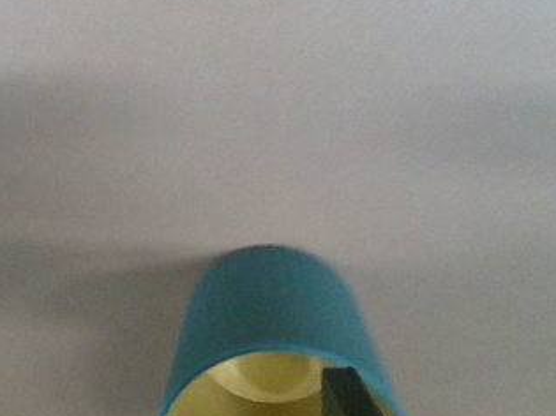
**the depth at the spot at pixel column 537, row 298?**
30.8cm

**Say how far the cup near column 272, row 304 is from the spot at pixel column 120, row 64.**
11.2cm

**Could you tell me how far apart the spot at pixel column 537, row 298 and the spot at pixel column 82, row 393 really are?**
20.1cm

**From the camera, how far is the cup near column 272, row 304?**
24.1cm

**Give an estimate of the distance between the spot at pixel column 542, row 120 and the spot at pixel column 555, row 101.**
0.9cm

**Find the depth of the spot at pixel column 555, row 101.**
28.4cm

**The spot at pixel column 120, row 64: less than 20cm from camera?**
no

**Does the spot at pixel column 542, row 120 fall at a range of less than 50cm from the camera?**
yes

